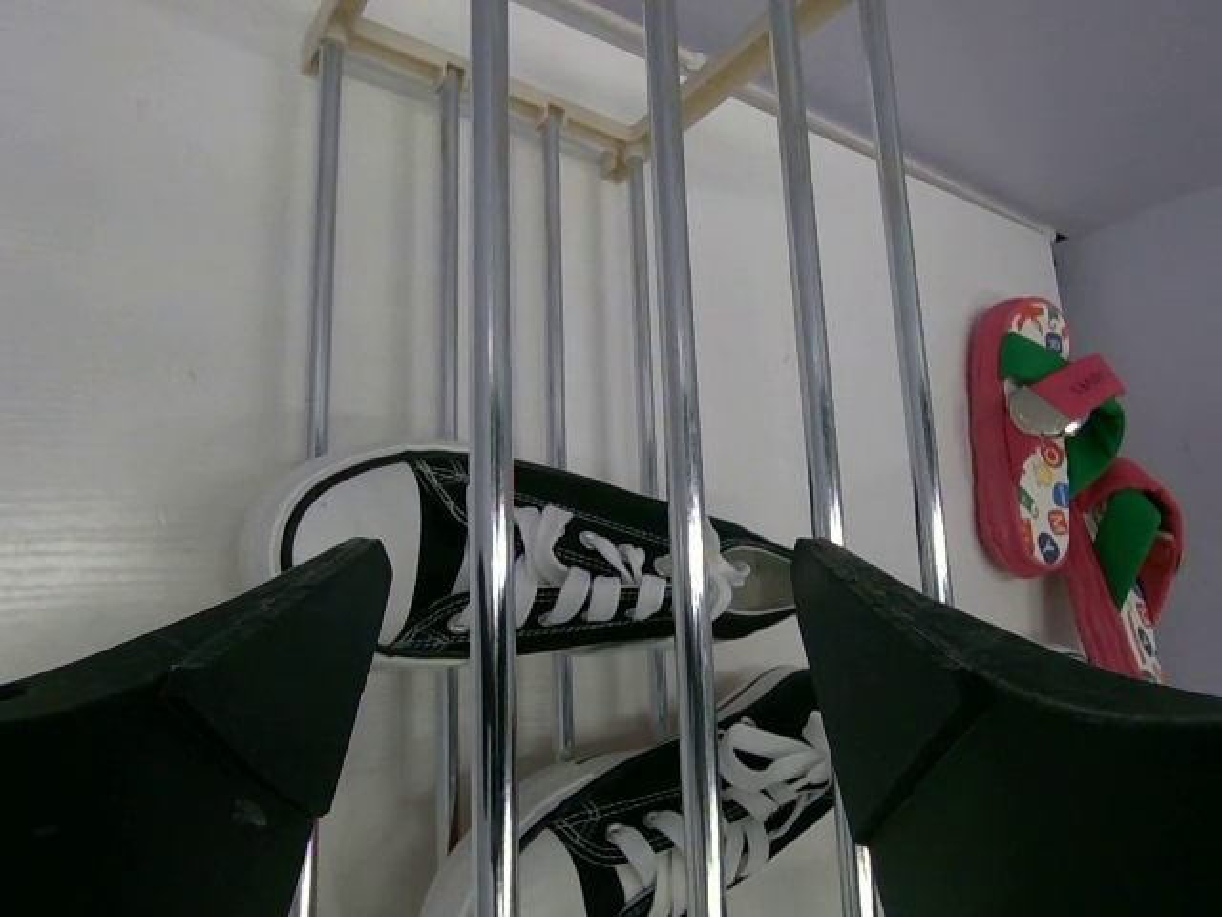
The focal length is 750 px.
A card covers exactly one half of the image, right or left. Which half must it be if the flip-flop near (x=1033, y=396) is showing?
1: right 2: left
2: left
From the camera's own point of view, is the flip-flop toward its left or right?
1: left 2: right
2: right
